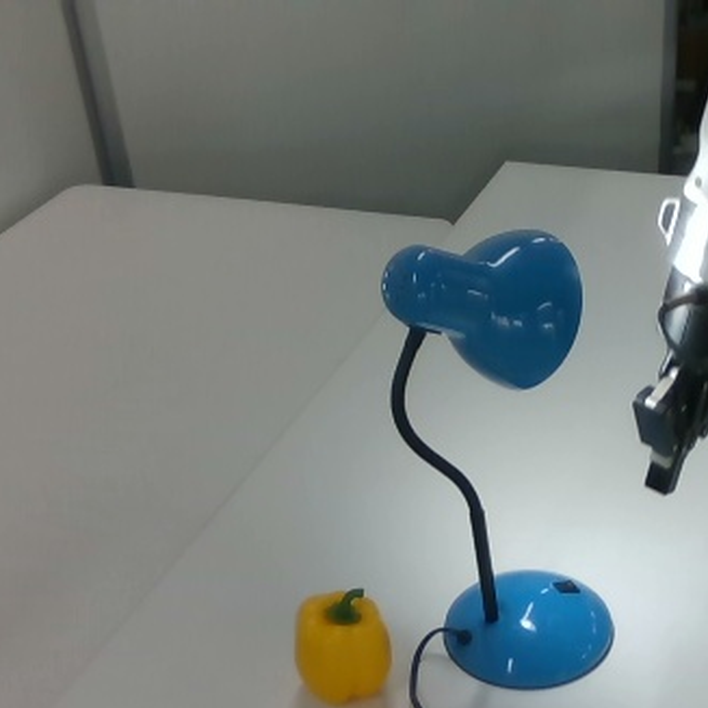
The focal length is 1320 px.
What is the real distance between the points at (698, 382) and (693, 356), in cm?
2.9
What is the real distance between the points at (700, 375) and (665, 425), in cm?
4.8
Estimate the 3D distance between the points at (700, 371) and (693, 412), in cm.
3.2
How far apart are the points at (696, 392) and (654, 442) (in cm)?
5.0
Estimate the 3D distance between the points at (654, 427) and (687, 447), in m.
0.059
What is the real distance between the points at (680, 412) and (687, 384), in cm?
2.9
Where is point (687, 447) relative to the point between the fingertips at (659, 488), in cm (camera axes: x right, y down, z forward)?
1.9, -3.1, -2.3
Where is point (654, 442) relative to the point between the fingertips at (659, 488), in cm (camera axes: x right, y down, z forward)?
-0.9, -3.3, -4.6
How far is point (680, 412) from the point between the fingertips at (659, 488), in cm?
8.0
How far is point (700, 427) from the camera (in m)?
1.021
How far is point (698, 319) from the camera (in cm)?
93.8
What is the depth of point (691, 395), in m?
0.979
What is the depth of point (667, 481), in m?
1.029
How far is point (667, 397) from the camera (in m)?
0.963
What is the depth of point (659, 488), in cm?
102.9
